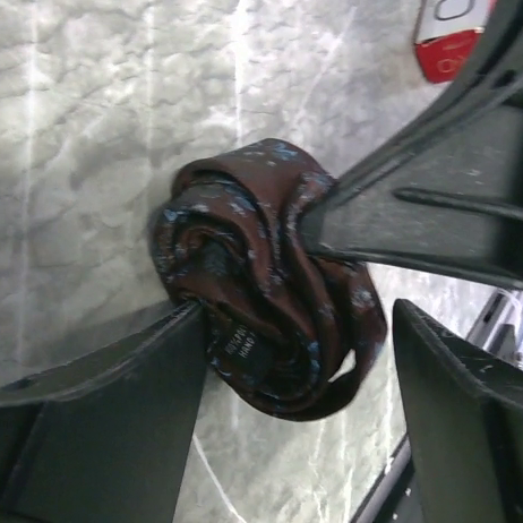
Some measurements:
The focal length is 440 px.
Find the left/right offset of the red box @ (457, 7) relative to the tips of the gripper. 10 cm to the right.
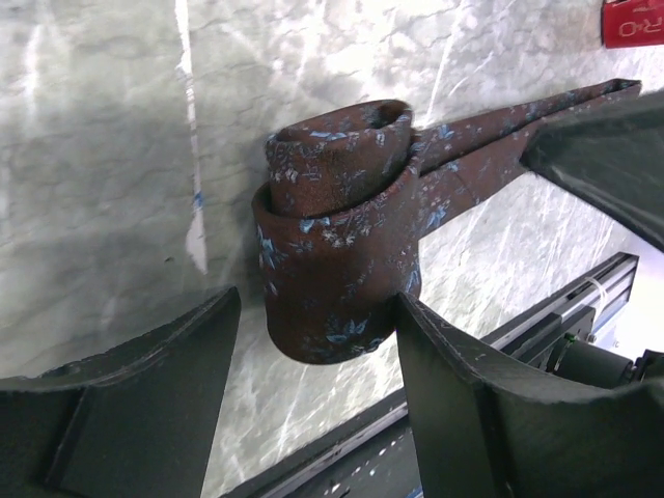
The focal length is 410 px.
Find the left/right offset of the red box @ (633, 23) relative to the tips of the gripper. 23 cm to the right.
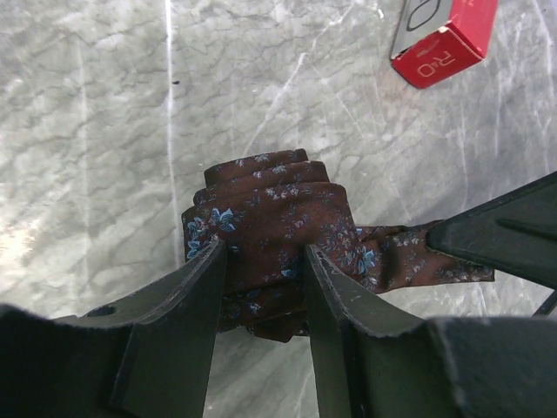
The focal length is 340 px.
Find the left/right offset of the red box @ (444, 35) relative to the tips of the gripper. 11 cm to the right.
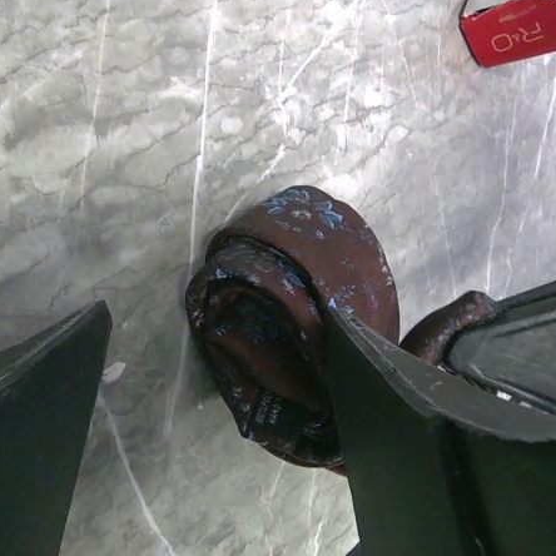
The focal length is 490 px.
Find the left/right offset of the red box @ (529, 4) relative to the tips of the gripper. 15 cm to the right.
